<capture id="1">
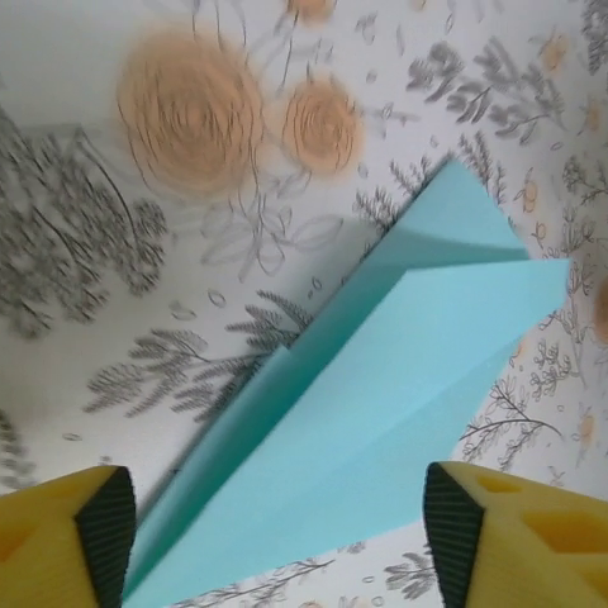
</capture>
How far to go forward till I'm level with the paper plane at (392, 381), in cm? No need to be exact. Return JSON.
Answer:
{"estimate_cm": 7}
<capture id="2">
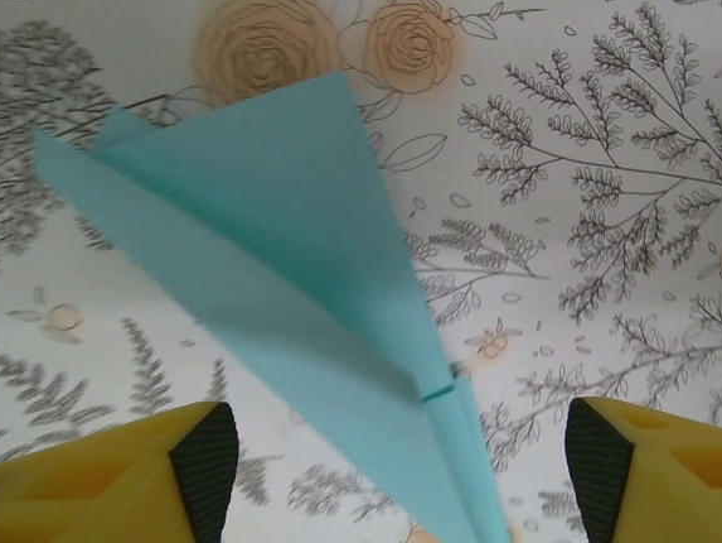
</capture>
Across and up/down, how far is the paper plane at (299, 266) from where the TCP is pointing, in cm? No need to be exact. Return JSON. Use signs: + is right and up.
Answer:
{"right_cm": -3, "up_cm": 0}
